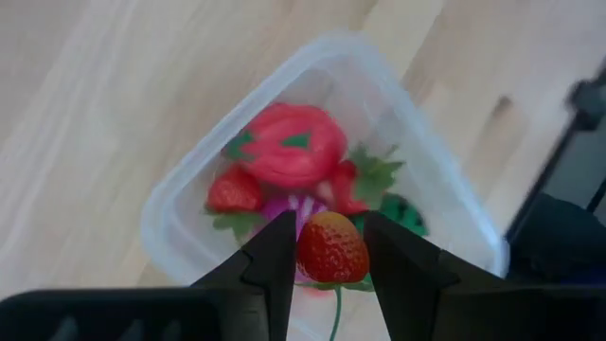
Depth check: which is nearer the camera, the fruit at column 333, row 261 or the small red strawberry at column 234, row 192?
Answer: I'd say the fruit.
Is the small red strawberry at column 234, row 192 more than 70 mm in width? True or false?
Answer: False
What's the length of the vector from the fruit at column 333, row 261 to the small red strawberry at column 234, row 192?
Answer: About 96 mm.
